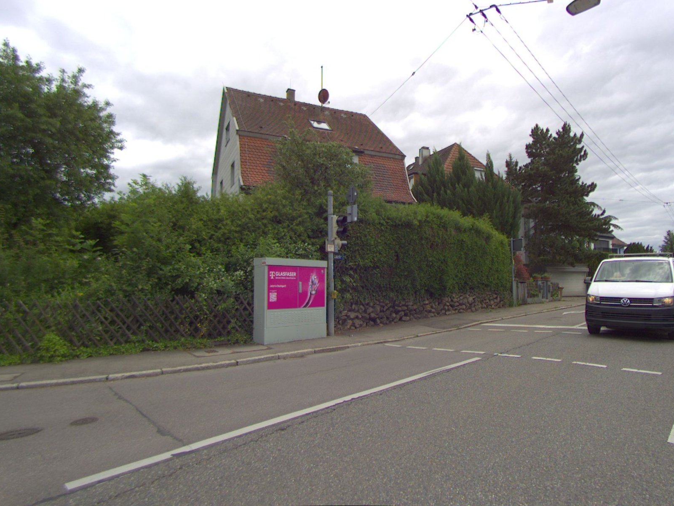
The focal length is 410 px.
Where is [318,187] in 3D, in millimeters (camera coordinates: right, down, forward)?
(-522, -1829, 12060)

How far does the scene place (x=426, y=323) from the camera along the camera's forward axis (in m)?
12.9

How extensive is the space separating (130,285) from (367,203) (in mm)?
7130

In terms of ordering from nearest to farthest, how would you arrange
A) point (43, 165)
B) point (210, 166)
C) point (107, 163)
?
point (43, 165)
point (107, 163)
point (210, 166)

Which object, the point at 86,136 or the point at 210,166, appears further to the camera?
the point at 210,166

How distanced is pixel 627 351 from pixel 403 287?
7346mm

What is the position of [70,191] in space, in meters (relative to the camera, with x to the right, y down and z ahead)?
(-7.48, -1.66, 11.93)

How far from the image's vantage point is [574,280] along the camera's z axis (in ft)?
112

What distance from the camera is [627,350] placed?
7528mm

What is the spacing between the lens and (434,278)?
1528 cm

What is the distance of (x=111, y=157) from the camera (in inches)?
475

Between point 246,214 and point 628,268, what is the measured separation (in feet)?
34.4

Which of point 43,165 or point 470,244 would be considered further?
point 470,244

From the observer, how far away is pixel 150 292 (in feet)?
30.2

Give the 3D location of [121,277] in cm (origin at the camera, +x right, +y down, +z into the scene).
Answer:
(-459, 51, 901)

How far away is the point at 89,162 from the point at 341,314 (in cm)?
846

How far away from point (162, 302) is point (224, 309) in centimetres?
136

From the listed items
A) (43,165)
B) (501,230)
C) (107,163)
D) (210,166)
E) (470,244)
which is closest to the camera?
(43,165)

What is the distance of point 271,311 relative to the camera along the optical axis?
377 inches

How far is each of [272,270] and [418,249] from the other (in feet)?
20.0

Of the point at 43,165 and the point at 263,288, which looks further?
the point at 43,165

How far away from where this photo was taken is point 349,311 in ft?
40.0

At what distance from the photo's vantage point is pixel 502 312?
15810 millimetres
